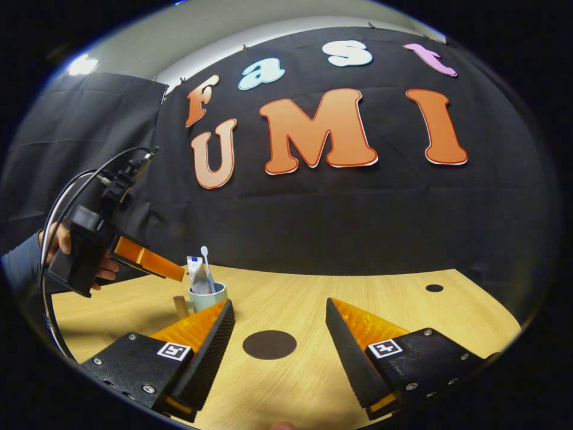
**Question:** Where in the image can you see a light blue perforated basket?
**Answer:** not in this picture

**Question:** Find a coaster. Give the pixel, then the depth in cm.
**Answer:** (269, 344), 27 cm

